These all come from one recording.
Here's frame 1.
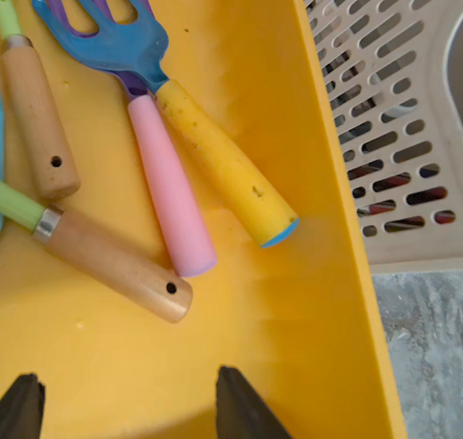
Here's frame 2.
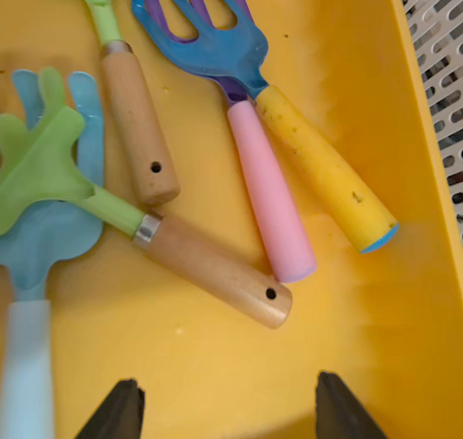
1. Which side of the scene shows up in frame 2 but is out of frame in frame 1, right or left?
Left
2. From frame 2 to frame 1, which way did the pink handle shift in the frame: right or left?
Left
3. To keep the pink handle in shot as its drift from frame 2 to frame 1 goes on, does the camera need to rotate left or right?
Left
